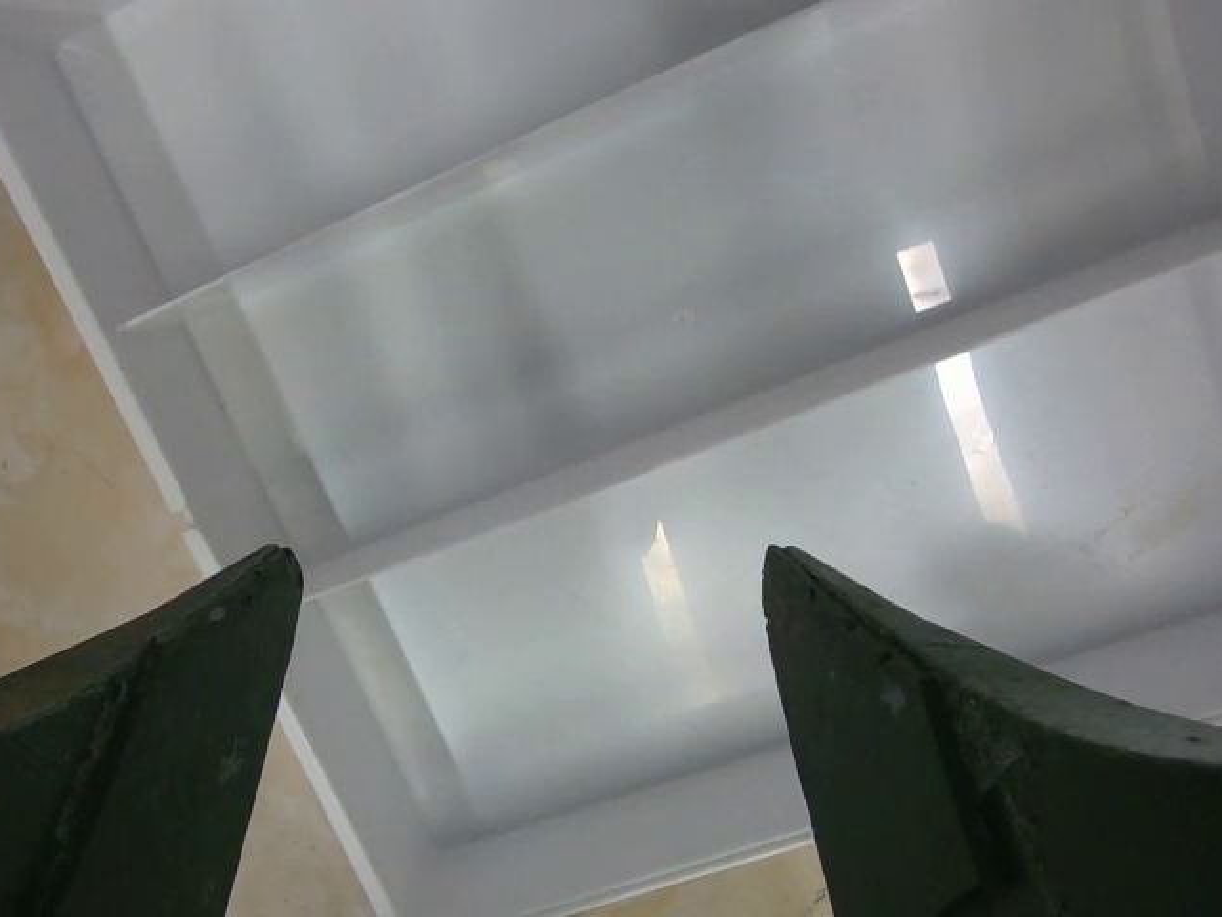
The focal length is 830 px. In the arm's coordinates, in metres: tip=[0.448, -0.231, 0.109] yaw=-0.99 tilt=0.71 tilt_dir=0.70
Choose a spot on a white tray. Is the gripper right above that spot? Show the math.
White tray: pixel (854, 291)
Spot straight below the gripper: (556, 478)
Gap right in the image ≈ 0.077 m
Gap up in the image ≈ 0.051 m
Image right, in the arm's axes = (cos(yaw), sin(yaw)) = (cos(-0.99), sin(-0.99)) = (0.549, -0.836)
Image up, in the arm's axes = (-sin(yaw), cos(yaw)) = (0.836, 0.549)
Move = gap right · image right + gap up · image up = 0.077 · (0.549, -0.836) + 0.051 · (0.836, 0.549) = (0.085, -0.036) m
New position = tip + move = (0.448, -0.231) + (0.085, -0.036) = (0.533, -0.267) m
Length of the move = √(0.085² + (-0.036)²) = 0.092 m
Lined up (within 0.02 m)? 0.092 ≥ 0.02, so no
